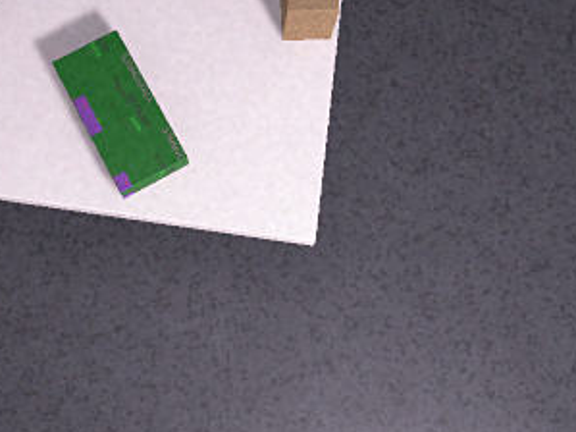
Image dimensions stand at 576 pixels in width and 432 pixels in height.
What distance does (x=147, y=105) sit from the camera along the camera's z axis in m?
0.96

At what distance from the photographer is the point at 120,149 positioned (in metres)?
0.95

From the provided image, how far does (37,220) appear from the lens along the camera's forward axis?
1.59 m

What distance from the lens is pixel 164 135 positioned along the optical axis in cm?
96.0
